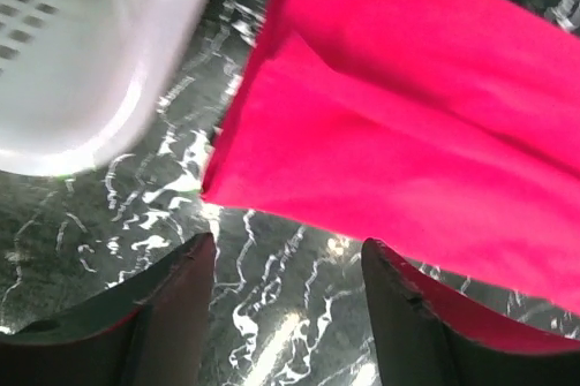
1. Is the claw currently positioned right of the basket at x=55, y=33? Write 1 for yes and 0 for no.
1
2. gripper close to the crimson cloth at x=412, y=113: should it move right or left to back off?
Left
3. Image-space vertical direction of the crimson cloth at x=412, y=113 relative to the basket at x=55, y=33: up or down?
Down
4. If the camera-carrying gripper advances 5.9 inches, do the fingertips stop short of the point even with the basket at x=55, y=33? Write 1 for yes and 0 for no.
0
